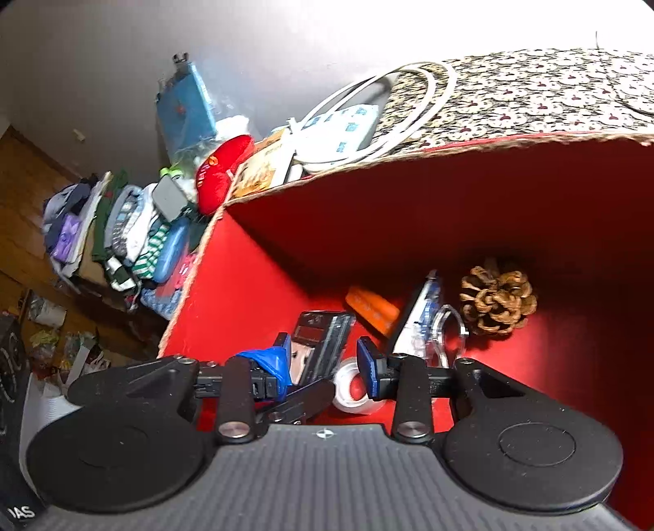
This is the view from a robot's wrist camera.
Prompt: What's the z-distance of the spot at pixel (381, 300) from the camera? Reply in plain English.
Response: 9.1 in from the camera.

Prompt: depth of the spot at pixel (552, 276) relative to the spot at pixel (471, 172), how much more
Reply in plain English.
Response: The spot at pixel (552, 276) is farther by 1.3 in.

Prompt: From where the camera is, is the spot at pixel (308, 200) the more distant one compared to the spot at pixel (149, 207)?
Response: no

